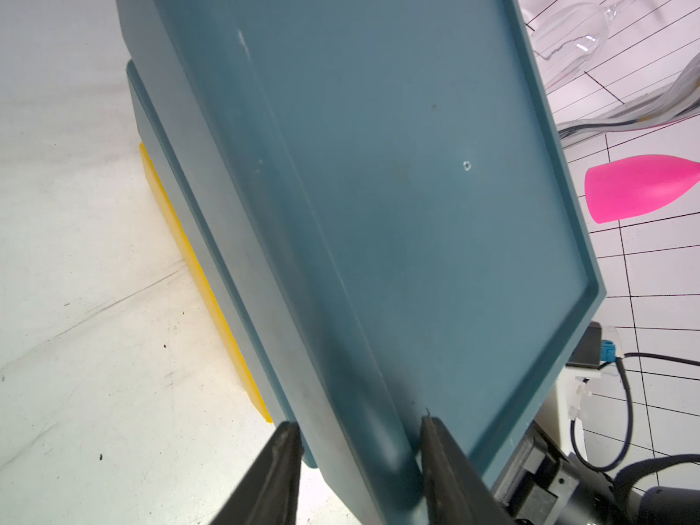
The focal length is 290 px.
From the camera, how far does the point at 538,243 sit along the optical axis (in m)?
0.145

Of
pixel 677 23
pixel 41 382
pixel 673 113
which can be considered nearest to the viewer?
pixel 41 382

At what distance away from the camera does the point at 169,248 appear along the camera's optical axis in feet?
0.823

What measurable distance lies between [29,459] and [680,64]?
87.1cm

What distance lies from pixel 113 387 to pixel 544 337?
288mm

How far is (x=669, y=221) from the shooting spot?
0.553 metres

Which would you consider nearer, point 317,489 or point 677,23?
point 317,489

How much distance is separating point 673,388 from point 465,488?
779 millimetres

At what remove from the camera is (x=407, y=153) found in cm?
10.6

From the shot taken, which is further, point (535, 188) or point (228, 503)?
point (535, 188)

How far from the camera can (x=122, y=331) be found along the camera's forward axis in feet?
0.748

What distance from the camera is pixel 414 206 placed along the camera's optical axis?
105mm

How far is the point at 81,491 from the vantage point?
0.677 feet

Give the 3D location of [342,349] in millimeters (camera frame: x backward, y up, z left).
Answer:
(-79, -22, 2)

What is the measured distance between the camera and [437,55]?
0.396ft

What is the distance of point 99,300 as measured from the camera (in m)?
0.222

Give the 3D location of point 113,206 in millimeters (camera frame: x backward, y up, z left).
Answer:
(-233, 42, 189)

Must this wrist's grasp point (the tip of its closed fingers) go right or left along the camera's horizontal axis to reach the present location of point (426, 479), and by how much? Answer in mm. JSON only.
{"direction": "right", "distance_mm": 22}

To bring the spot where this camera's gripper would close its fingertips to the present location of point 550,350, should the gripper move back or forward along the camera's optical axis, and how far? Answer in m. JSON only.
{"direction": "forward", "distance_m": 0.045}

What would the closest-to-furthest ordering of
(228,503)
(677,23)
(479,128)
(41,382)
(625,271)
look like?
(228,503)
(479,128)
(41,382)
(677,23)
(625,271)

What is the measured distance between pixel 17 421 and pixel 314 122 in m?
0.273

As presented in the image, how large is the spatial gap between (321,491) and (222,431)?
125 millimetres

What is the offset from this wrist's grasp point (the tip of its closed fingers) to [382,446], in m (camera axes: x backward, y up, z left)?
(0.012, 0.002, -0.009)

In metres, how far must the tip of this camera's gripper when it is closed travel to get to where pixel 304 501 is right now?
0.265

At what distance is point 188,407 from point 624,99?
31.34 inches

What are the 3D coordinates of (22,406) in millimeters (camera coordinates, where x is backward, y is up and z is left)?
(-195, -90, 219)

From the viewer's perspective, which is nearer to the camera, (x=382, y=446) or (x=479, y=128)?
(x=382, y=446)
